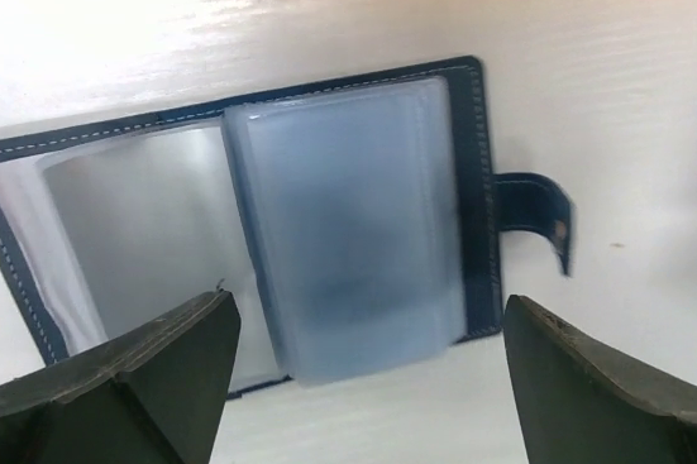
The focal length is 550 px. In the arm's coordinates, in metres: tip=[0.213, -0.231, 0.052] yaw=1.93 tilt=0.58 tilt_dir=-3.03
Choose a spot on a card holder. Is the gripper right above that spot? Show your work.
Card holder: at (313, 197)
Where the gripper would land: (356, 260)
Offset right in the picture ~ -0.014 m
Offset up in the picture ~ 0.022 m
Picture right, in the arm's axes = (cos(yaw), sin(yaw)) = (cos(1.93), sin(1.93)) = (-0.352, 0.936)
Picture up, in the arm's axes = (-sin(yaw), cos(yaw)) = (-0.936, -0.352)
Move = offset right * picture right + offset up * picture up = -0.014 * (-0.352, 0.936) + 0.022 * (-0.936, -0.352) = (-0.016, -0.021) m
New position = tip + move = (0.213, -0.231) + (-0.016, -0.021) = (0.197, -0.252) m
Length of the move = sqrt((-0.016)**2 + (-0.021)**2) = 0.026 m
Lined up (within 0.02 m)? 0.026 >= 0.02, so no
